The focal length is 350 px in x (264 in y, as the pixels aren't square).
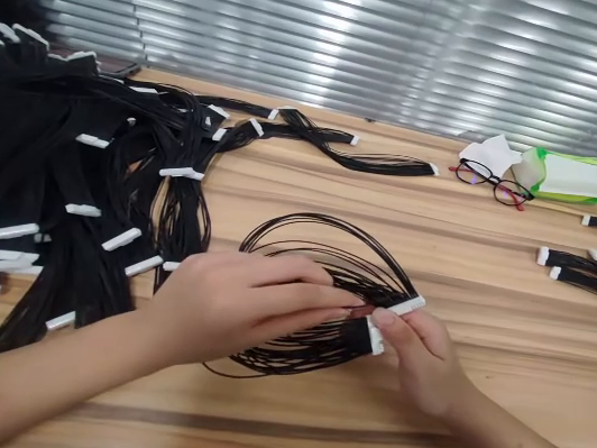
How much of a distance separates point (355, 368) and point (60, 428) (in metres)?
0.204

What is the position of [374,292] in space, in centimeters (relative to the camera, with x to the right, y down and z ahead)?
(5.1, 6.0, 23.4)

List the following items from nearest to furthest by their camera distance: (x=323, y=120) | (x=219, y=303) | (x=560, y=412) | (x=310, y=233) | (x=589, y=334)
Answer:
(x=219, y=303)
(x=310, y=233)
(x=560, y=412)
(x=589, y=334)
(x=323, y=120)

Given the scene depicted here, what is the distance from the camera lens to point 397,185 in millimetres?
470

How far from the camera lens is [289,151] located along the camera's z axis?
0.487 m

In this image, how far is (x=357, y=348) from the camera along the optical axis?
23.0 centimetres

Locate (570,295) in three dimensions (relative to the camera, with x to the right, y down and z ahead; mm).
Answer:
(322, 113, 379)

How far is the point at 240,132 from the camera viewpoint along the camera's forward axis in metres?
0.469

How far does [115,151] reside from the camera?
0.401 meters

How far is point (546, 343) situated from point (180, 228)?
40.4 centimetres

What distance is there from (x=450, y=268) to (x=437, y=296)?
0.170ft

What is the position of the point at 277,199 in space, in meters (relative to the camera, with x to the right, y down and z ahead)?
(-0.023, -0.040, 0.426)

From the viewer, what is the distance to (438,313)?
348mm

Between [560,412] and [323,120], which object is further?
[323,120]

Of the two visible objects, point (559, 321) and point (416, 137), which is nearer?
point (559, 321)

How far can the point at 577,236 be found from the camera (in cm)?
45.0

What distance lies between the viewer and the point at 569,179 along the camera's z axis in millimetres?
457

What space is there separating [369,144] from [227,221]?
267mm

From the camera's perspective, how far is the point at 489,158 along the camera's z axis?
0.504 metres

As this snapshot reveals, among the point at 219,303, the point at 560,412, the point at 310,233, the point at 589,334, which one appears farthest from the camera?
the point at 589,334

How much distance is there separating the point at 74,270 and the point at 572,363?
1.556 ft

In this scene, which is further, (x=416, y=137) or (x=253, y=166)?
(x=416, y=137)

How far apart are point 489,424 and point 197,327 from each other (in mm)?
206
